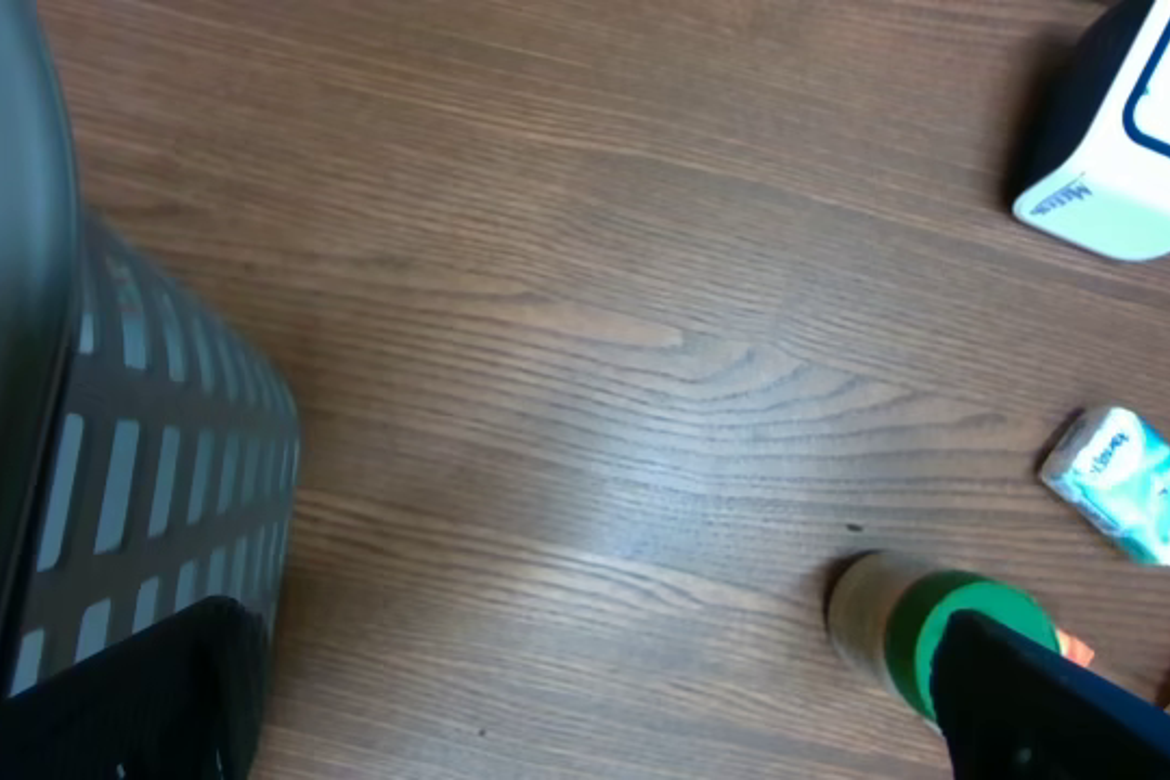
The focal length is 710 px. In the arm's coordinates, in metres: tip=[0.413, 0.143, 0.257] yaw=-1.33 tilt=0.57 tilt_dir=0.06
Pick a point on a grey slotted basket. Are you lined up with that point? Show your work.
Grey slotted basket: pixel (161, 534)
Going straight down, the gripper lands at: (530, 510)
Error right in the image ≈ -0.096 m
Error up in the image ≈ 0.005 m (measured in the arm's xy plane; from this camera angle, the point appears below the landing spot)
Image right, in the arm's axes = (cos(yaw), sin(yaw)) = (cos(-1.33), sin(-1.33)) = (0.238, -0.971)
Image up, in the arm's axes = (-sin(yaw), cos(yaw)) = (0.971, 0.238)
Move = error right * image right + error up * image up = -0.096 * (0.238, -0.971) + 0.005 * (0.971, 0.238) = (-0.018, 0.094) m
Target = tip + move = (0.413, 0.143) + (-0.018, 0.094) = (0.395, 0.237) m
Distance to move = sqrt((-0.018)^2 + 0.094^2) = 0.096 m
Lined up (within 0.02 m)? 0.096 >= 0.02, so no
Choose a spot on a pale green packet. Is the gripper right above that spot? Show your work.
Pale green packet: pixel (1114, 469)
Going straight down, the gripper lands at: (530, 510)
Error right in the image ≈ 0.301 m
Error up in the image ≈ 0.023 m
Image right, in the arm's axes = (cos(yaw), sin(yaw)) = (cos(-1.33), sin(-1.33)) = (0.238, -0.971)
Image up, in the arm's axes = (-sin(yaw), cos(yaw)) = (0.971, 0.238)
Move = error right * image right + error up * image up = 0.301 * (0.238, -0.971) + 0.023 * (0.971, 0.238) = (0.094, -0.287) m
Target = tip + move = (0.413, 0.143) + (0.094, -0.287) = (0.507, -0.144) m
Distance to move = sqrt(0.094^2 + (-0.287)^2) = 0.302 m
Lined up (within 0.02 m)? 0.302 >= 0.02, so no
